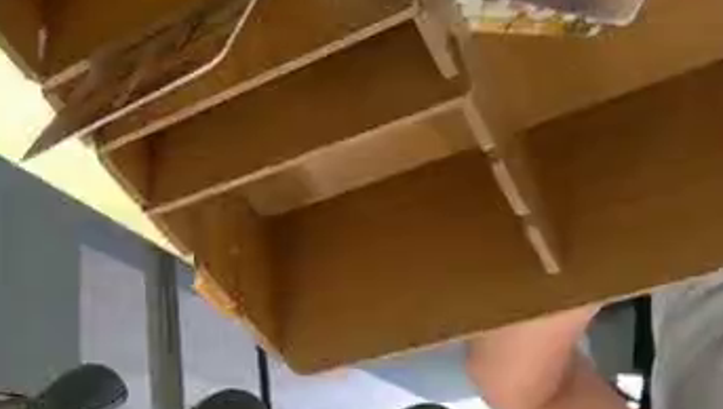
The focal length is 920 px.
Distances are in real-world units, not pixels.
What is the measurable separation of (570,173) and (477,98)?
6.6 centimetres

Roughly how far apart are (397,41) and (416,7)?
1.23 inches

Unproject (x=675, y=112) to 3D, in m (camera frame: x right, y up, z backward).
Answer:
(0.089, 0.027, -0.287)

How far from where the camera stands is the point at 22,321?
1.334 m

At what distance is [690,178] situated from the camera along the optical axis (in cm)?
27.8

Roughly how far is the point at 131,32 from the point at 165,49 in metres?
0.024

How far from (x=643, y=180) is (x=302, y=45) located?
0.376ft

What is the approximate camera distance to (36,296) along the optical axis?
4.550 feet

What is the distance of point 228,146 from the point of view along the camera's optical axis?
260 mm

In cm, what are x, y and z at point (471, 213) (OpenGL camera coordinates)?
(3.3, -0.3, -30.1)

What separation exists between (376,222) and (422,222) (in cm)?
1.6

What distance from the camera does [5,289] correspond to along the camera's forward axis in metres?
1.326

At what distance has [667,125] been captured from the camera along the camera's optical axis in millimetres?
287

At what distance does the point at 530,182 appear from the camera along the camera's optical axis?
11.14 inches

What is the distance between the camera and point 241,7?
0.658ft

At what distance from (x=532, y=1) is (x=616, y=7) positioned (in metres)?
0.022

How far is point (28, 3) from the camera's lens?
0.785ft

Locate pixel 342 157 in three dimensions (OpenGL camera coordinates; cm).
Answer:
(-0.8, 1.6, -30.9)
